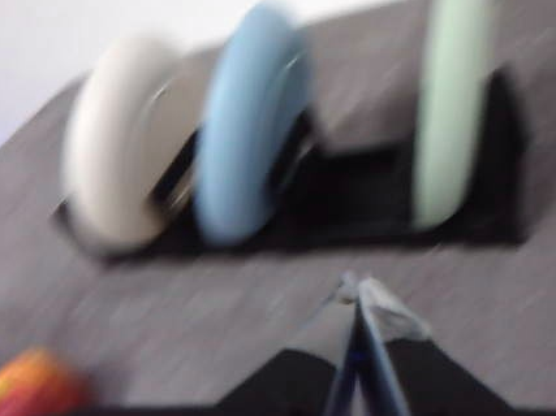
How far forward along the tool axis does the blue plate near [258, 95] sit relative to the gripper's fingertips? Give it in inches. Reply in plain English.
Moving straight along its axis, the tool tip reaches the level of the blue plate near [258, 95] after 10.2 inches.
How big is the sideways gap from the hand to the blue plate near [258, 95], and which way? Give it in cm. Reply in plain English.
Centering the tool tip on the blue plate near [258, 95] calls for a sideways translation of 6.5 centimeters to the left.
